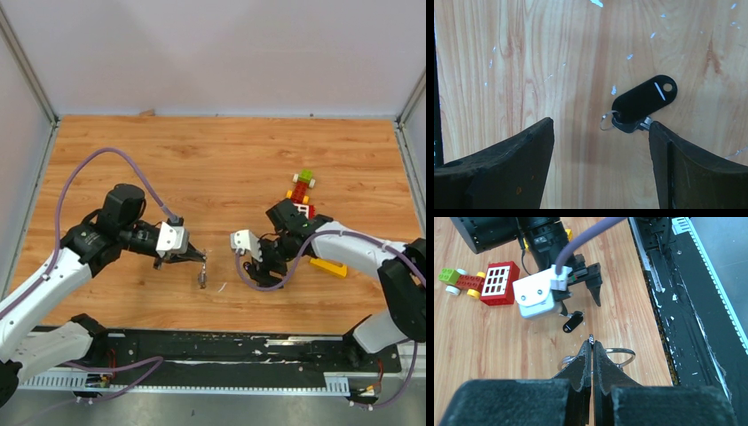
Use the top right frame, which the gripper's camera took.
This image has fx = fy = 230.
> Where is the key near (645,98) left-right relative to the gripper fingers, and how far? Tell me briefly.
That's 0.031 m right.
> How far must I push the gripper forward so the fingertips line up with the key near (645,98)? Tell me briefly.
0.019 m or so.
